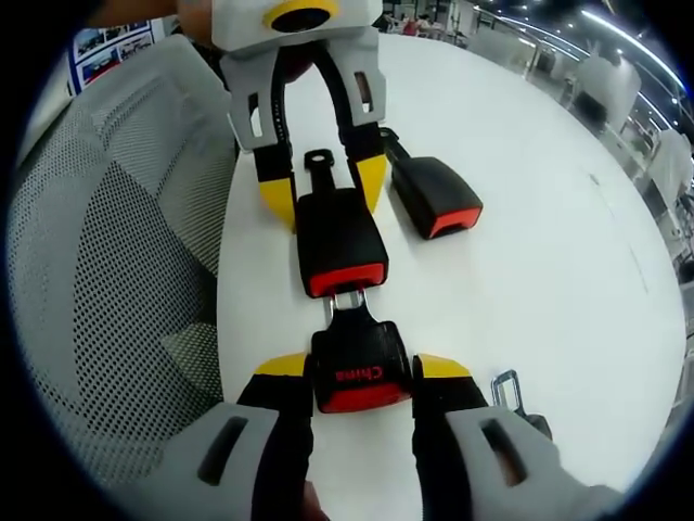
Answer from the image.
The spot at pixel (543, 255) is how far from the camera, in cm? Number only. 17.5
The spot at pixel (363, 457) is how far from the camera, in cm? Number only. 10.0
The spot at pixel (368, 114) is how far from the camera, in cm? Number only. 12.5
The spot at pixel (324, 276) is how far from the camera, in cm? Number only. 12.7
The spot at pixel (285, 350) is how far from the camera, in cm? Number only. 13.3
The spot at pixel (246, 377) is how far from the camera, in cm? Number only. 12.2
